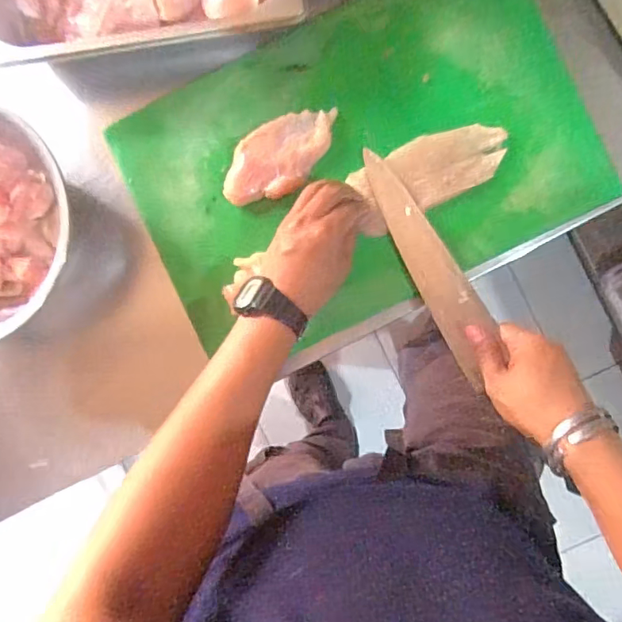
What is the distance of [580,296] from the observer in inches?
51.53

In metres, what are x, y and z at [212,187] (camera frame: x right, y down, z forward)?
(-0.103, -0.129, 0.541)

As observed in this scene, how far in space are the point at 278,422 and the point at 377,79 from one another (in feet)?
3.29

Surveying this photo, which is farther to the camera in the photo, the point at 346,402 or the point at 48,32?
the point at 346,402

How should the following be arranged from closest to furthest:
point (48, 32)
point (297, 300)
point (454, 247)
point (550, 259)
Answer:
point (297, 300) → point (454, 247) → point (48, 32) → point (550, 259)

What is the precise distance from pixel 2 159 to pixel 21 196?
4.5 cm

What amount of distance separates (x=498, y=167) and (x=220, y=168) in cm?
28.3

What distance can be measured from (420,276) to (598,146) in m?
0.21

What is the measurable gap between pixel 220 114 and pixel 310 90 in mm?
96

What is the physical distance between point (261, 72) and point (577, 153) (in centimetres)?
32.7

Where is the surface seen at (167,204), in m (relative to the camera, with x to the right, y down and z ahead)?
(-0.150, -0.111, 0.542)

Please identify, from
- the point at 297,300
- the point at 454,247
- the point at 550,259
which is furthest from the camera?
the point at 550,259

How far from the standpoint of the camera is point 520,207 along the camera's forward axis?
20.43 inches

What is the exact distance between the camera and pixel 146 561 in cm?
32.8

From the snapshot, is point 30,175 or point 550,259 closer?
point 30,175

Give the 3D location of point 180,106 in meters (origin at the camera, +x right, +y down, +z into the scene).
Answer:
(-0.136, -0.213, 0.542)

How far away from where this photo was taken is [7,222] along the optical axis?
0.53 metres

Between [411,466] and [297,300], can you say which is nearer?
[297,300]

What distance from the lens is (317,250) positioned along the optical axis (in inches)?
17.96

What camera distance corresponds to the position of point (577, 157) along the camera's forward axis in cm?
51.1

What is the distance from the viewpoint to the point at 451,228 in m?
0.52

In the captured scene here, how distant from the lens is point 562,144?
51.1cm

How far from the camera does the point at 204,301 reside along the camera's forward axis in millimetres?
541
